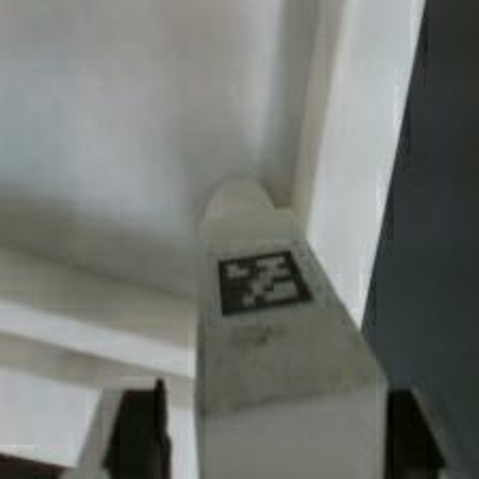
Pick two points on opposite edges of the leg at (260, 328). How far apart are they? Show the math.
Actual span ≈ 3.2 cm
Endpoints: (199, 328), (356, 328)
Span in the image = 356 − 199 = 157 px
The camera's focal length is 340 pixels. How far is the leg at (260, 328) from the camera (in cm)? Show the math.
Depth = focal length × actual span ÷ span in the image = 340 × 3.2 ÷ 157 = 6.9 cm
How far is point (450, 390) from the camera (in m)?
0.18
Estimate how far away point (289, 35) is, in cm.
13.2
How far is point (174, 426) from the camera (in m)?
0.13
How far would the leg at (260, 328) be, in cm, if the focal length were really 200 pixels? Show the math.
Depth = focal length × actual span ÷ span in the image = 200 × 3.2 ÷ 157 = 4.1 cm
